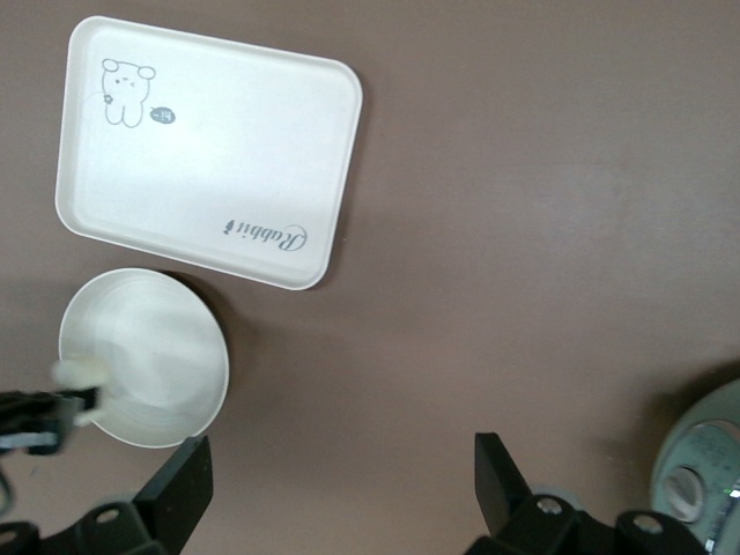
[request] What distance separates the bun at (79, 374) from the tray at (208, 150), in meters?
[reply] about 0.289 m
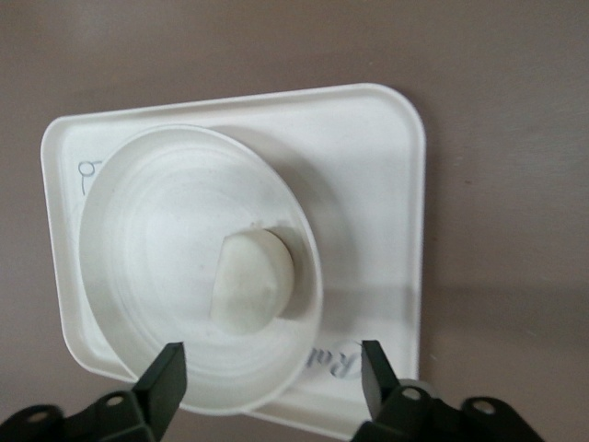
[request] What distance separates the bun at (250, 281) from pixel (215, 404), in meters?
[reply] about 0.111 m
